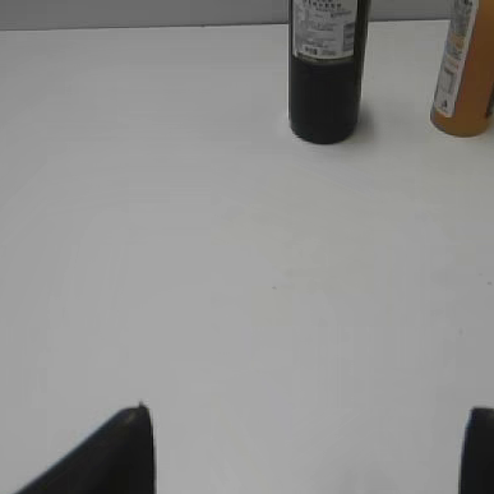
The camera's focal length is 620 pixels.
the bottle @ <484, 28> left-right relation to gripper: Right
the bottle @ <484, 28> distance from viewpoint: 45.5 centimeters
